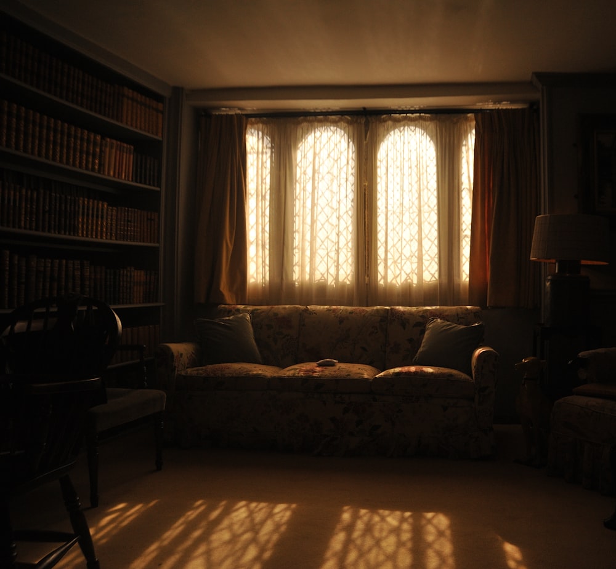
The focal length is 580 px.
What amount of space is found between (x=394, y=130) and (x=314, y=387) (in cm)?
223

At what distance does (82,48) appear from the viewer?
3604 millimetres

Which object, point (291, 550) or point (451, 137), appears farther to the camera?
point (451, 137)

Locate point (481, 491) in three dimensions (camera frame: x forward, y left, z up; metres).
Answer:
(2.81, -0.84, -1.00)

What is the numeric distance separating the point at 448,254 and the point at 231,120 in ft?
6.70

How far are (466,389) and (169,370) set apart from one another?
180 centimetres

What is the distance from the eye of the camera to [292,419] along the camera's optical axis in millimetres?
3500

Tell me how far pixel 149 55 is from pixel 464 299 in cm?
286

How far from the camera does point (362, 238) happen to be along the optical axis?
4.53 m

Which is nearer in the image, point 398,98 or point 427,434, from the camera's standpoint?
point 427,434

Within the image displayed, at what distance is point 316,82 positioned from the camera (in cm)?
432

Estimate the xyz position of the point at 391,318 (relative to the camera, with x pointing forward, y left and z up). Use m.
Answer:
(4.14, -0.60, -0.25)

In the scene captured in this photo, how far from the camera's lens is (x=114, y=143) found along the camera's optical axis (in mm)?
3939

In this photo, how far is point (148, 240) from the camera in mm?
4305

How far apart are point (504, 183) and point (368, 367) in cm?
178

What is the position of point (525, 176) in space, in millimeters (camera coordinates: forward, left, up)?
(4359, -1631, 815)

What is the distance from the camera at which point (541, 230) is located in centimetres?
367

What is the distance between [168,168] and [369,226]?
163cm

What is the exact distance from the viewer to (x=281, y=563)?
6.66ft

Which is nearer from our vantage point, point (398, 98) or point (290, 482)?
point (290, 482)

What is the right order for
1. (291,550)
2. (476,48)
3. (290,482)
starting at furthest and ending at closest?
1. (476,48)
2. (290,482)
3. (291,550)

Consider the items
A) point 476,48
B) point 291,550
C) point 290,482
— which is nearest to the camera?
point 291,550

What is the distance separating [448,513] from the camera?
8.20ft
